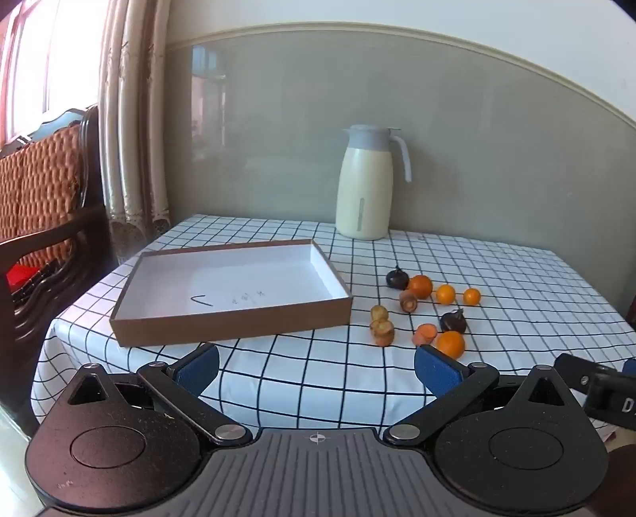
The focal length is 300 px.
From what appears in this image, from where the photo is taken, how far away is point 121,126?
0.601 metres

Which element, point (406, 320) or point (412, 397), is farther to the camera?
point (406, 320)

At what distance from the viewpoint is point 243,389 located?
12.40 inches

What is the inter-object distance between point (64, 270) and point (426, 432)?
3.297 ft

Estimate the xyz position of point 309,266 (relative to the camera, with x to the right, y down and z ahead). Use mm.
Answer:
(-17, -15, 567)

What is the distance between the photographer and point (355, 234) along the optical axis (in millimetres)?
700

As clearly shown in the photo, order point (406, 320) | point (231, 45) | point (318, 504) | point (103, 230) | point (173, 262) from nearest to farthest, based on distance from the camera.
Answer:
point (318, 504) → point (406, 320) → point (173, 262) → point (231, 45) → point (103, 230)

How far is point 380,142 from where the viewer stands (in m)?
0.612

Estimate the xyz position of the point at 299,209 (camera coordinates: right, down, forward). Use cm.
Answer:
(-5.3, -17.9, 81.4)

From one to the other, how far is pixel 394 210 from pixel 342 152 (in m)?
0.211

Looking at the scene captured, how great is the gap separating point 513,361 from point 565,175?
72.1 centimetres

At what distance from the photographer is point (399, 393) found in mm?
311

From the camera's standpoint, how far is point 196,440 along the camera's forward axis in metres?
0.056

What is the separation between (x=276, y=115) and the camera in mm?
706

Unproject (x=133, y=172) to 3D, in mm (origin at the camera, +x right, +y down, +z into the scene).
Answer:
(-513, -282, 677)

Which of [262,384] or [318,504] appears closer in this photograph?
[318,504]

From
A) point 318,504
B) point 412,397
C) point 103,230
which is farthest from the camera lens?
point 103,230

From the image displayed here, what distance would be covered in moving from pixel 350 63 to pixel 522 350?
0.742 meters

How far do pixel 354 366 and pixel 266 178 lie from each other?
606mm

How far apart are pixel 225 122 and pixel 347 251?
1.634 feet

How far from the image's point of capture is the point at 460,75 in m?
0.592

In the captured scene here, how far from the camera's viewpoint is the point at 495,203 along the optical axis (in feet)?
2.396
